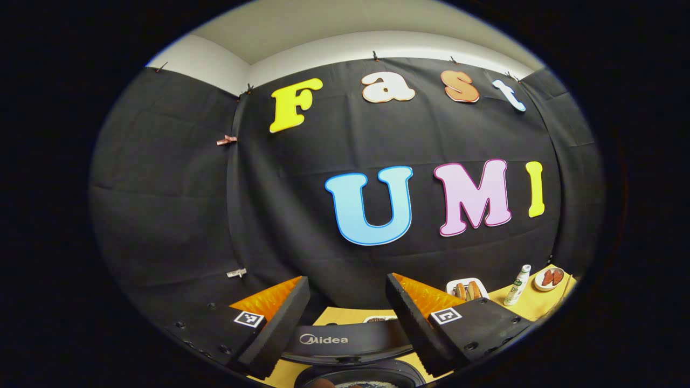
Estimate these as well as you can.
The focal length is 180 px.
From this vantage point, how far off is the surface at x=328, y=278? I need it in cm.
roughly 64.3 cm
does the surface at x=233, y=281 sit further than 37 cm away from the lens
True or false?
true
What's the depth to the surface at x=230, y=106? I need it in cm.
roughly 73.1 cm
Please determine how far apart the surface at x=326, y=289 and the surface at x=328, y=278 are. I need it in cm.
roughly 6.3 cm
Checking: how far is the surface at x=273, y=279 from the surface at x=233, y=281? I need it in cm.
roughly 20.5 cm
